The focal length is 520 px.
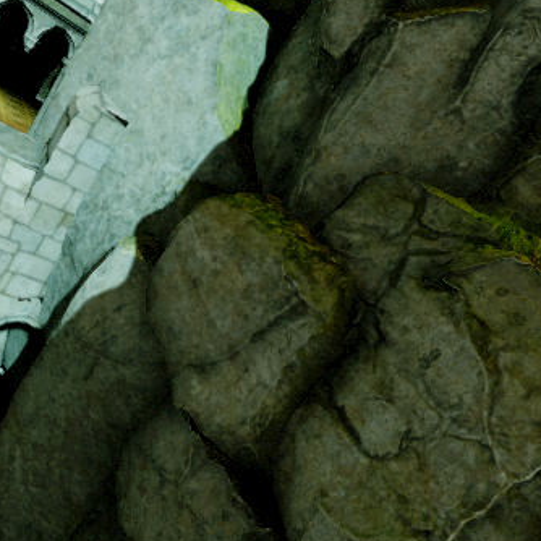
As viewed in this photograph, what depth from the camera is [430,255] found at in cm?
474

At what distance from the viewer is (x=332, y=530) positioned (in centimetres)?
375

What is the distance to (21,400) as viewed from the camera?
6.04 meters

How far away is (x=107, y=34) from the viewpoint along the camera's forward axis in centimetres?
592

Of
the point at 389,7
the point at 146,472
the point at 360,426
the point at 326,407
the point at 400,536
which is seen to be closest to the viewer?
the point at 400,536

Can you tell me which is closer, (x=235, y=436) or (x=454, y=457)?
(x=454, y=457)

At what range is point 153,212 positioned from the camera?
18.9 feet

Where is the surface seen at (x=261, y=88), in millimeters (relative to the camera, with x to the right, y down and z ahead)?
(-135, -2224, 6246)

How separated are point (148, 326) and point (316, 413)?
1.94 meters

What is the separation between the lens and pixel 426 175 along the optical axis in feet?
17.0

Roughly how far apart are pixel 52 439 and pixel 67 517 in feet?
3.04

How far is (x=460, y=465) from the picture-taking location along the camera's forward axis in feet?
11.6

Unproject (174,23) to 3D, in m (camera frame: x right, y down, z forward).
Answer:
(-1.10, -2.79, 5.63)

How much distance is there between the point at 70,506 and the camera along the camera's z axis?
5.94 meters

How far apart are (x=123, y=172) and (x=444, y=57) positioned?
3.53 meters

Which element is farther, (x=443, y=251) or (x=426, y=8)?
(x=426, y=8)

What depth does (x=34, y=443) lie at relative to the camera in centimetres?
605

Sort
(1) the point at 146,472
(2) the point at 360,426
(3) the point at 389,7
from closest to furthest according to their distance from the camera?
1. (2) the point at 360,426
2. (1) the point at 146,472
3. (3) the point at 389,7

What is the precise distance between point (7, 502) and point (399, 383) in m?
5.25

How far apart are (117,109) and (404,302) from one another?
12.4ft

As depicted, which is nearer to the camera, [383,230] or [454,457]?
[454,457]

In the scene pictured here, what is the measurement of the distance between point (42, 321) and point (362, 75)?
480 cm

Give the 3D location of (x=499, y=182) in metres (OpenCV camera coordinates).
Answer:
(2.05, -0.82, 5.02)
